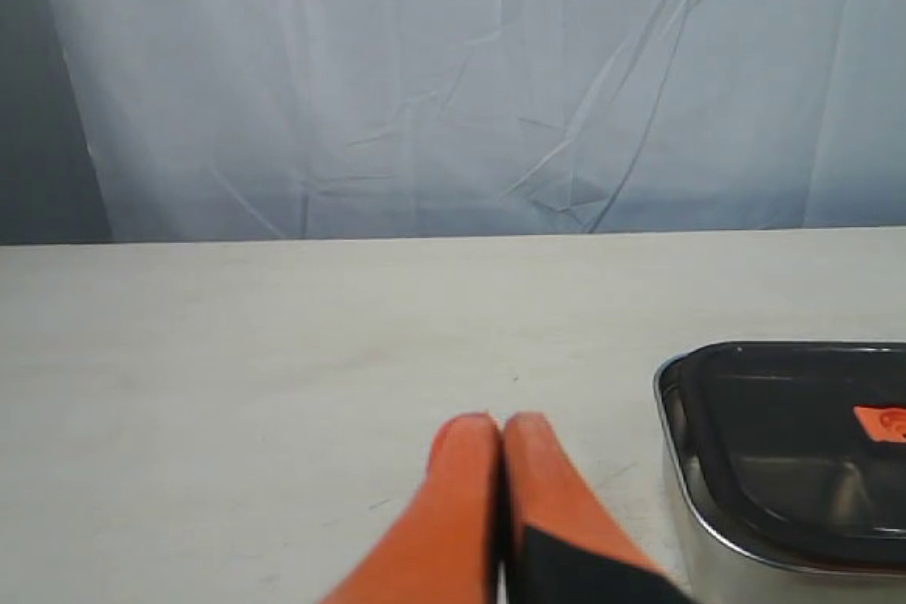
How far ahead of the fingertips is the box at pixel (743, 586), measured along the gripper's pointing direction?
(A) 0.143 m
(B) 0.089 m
A

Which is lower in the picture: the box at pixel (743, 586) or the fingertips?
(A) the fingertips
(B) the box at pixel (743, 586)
B

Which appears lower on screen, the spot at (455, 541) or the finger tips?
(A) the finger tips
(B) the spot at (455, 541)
B

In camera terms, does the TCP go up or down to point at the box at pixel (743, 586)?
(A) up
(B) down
B

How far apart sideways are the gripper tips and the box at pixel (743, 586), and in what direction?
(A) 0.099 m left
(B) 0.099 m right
B

